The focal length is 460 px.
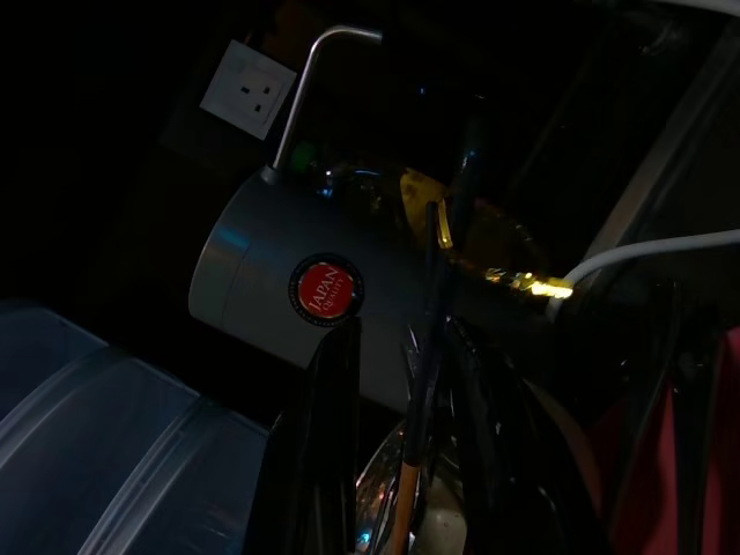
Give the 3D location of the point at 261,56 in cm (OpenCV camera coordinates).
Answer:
(-12.0, -25.4, 50.6)

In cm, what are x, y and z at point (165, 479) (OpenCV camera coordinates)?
(-15.9, 15.3, 35.6)

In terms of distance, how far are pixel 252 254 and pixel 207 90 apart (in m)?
0.298

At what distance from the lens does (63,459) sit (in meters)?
0.352

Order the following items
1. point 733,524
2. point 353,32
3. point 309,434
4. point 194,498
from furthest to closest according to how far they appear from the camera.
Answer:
point 194,498
point 353,32
point 733,524
point 309,434

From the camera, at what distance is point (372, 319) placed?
313 mm

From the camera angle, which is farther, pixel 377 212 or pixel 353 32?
pixel 377 212

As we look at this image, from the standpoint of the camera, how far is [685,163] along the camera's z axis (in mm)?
376

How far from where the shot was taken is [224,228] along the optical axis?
0.313 m

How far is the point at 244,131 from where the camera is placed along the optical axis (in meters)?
0.514

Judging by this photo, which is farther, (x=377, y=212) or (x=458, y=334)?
(x=377, y=212)

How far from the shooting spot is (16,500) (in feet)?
1.065

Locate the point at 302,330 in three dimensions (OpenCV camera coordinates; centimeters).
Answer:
(-4.7, 3.3, 31.9)

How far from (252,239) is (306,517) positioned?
267 millimetres

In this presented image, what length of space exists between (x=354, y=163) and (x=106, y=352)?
0.295m

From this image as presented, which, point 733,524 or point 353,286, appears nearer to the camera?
point 733,524

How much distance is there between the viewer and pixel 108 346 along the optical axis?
431 mm

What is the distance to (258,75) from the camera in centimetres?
50.8

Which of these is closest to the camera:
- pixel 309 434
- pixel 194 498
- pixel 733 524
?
pixel 309 434

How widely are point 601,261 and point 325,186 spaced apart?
264 millimetres

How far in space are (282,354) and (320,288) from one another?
2.59 inches

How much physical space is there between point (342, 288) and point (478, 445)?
241 mm

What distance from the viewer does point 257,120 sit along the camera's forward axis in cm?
51.1
